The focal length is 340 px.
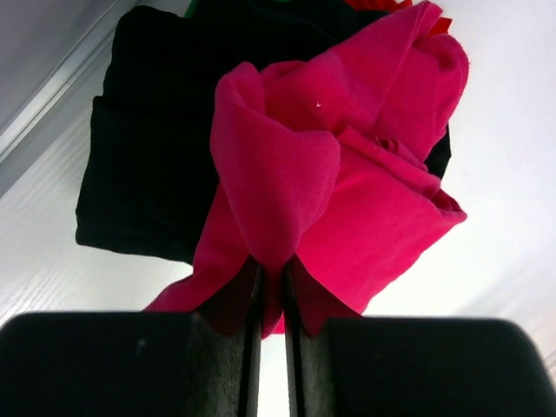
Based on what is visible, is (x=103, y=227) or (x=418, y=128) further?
(x=103, y=227)

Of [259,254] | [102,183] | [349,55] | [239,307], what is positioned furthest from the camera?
[102,183]

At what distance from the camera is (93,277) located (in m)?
0.318

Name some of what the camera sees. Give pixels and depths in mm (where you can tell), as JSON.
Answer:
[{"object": "crimson-red t-shirt", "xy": [330, 191]}, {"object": "black t-shirt", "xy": [148, 148], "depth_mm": 194}]

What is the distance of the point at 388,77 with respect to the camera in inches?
7.22

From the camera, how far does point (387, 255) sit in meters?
0.223

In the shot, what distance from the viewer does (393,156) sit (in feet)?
0.622

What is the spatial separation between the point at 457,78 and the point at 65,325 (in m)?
0.237

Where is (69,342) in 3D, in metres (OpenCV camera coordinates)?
(-0.020, 0.013, 0.033)

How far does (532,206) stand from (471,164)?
149 mm

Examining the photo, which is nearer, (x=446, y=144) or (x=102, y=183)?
(x=102, y=183)

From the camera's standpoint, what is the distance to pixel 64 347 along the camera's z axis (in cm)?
3.3

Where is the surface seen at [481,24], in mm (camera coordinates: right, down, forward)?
(188, -172, 312)

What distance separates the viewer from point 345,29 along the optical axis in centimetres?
21.1

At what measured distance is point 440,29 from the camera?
286mm

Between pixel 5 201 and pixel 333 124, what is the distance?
0.261 meters

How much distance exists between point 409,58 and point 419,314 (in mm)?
410

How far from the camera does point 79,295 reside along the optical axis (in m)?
0.322
